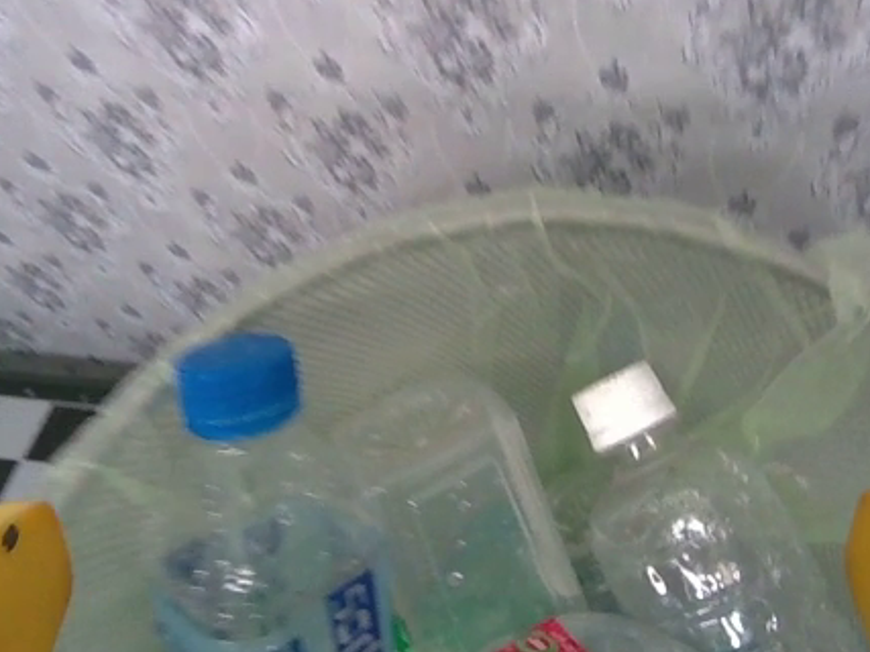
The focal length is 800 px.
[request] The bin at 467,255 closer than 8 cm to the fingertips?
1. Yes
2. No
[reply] 2
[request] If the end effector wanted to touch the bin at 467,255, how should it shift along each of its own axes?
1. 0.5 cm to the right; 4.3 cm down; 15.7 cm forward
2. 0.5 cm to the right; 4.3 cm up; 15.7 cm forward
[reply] 1
